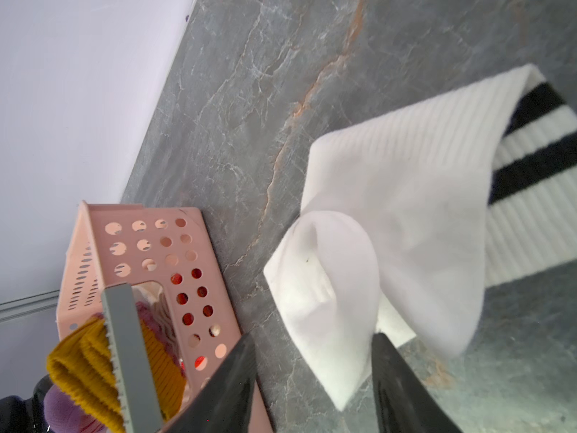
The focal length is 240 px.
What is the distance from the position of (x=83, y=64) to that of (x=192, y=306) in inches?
9.94

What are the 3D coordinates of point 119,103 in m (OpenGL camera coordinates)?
(-0.200, 0.126, -0.308)

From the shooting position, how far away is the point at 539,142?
0.073 meters

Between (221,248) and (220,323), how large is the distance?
5.7 cm

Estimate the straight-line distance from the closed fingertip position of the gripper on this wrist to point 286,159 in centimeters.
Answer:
10.5

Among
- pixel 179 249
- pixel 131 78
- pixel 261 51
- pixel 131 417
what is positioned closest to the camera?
pixel 131 417

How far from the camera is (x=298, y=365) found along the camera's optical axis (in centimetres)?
16.9

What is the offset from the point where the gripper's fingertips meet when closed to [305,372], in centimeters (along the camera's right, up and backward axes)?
(0.3, -4.9, -6.9)

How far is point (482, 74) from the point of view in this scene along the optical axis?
84 mm

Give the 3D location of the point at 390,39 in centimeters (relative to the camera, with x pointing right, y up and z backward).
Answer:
(4.7, 7.6, -10.6)

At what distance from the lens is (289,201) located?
16.0 centimetres

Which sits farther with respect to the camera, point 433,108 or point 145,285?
point 145,285

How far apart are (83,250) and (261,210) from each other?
18.1 centimetres

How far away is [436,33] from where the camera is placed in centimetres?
9.3

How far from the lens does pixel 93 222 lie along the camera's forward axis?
0.177 m

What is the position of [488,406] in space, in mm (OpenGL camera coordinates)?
(82, -73, -93)

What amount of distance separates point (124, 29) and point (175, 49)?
4.4 centimetres

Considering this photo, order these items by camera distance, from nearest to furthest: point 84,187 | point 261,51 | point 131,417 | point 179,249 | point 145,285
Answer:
point 131,417 < point 261,51 < point 145,285 < point 179,249 < point 84,187

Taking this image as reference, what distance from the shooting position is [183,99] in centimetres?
24.7

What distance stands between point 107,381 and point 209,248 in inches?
4.04

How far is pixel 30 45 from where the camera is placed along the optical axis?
235 mm

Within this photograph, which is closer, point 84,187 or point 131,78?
point 131,78

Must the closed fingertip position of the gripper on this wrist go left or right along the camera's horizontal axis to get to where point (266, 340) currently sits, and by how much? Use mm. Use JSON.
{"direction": "left", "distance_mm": 26}

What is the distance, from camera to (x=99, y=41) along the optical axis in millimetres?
246

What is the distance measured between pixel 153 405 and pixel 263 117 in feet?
0.572

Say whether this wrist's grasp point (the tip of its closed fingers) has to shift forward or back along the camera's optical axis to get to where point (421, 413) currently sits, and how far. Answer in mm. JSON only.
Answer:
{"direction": "back", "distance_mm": 36}

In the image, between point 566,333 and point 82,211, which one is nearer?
point 566,333
